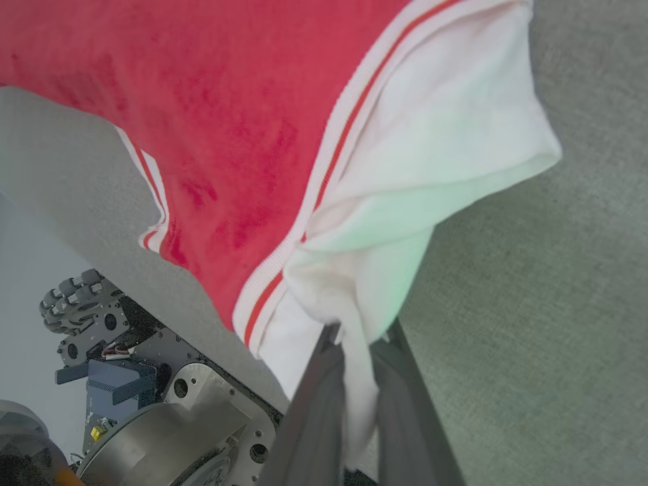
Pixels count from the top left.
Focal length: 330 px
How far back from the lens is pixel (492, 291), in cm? The depth is 12.5 cm.
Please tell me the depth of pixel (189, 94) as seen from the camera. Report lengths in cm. It's roughly 16.3 cm from the lens.
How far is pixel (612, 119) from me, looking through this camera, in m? Somewhere near 0.106 m.
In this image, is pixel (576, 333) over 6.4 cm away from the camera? yes
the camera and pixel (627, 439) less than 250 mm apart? yes
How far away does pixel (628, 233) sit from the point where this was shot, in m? It's about 0.107 m away.
